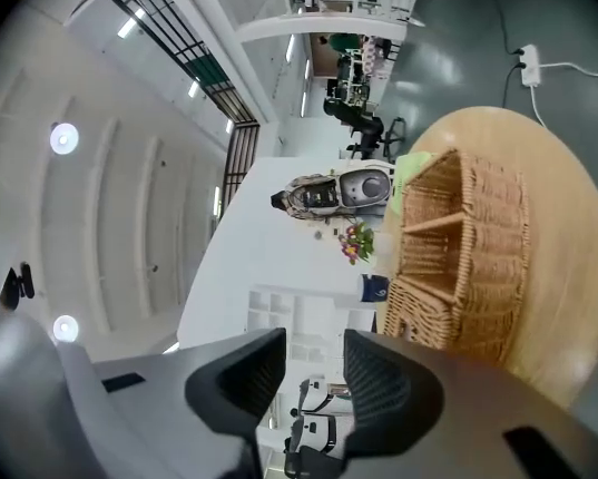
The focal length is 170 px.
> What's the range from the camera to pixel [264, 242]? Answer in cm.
233.9 cm
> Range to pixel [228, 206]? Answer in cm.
247.1 cm
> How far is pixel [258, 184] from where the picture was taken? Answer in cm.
239.5 cm
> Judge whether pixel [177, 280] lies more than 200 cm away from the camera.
yes
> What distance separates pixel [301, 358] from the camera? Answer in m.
2.048 m
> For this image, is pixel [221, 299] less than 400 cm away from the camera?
yes
